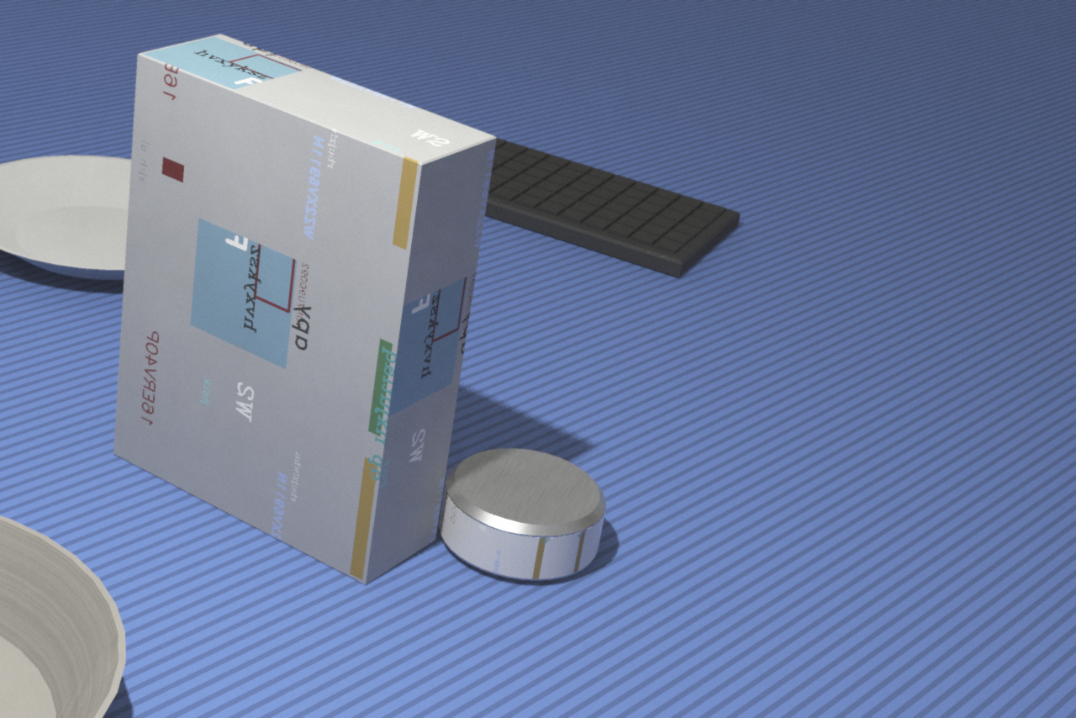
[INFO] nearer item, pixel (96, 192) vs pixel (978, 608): Pixel (978, 608)
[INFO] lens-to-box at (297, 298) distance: 35.4 inches
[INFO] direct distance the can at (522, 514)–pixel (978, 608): 10.1 inches
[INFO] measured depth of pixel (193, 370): 37.5 inches
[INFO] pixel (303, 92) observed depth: 35.2 inches
